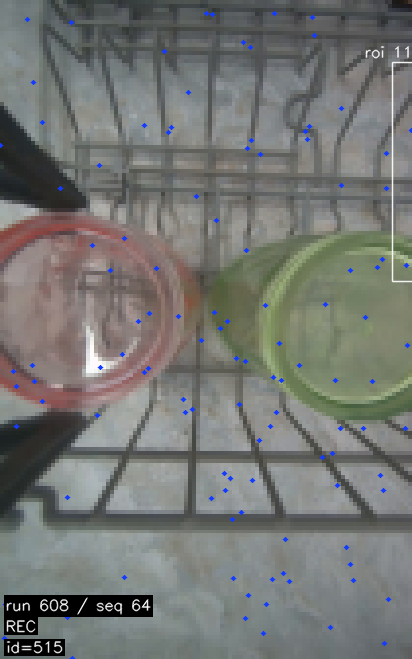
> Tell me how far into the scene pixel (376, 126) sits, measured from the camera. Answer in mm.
Approximately 170 millimeters
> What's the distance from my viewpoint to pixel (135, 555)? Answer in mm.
Approximately 175 millimeters
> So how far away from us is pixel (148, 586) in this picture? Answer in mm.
Approximately 175 millimeters
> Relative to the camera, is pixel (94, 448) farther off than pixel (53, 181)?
Yep
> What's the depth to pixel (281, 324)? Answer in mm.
Approximately 73 millimeters
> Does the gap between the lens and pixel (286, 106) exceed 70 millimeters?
Yep
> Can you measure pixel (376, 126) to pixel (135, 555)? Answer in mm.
Approximately 362 millimeters
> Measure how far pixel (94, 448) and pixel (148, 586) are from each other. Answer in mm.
Approximately 113 millimeters
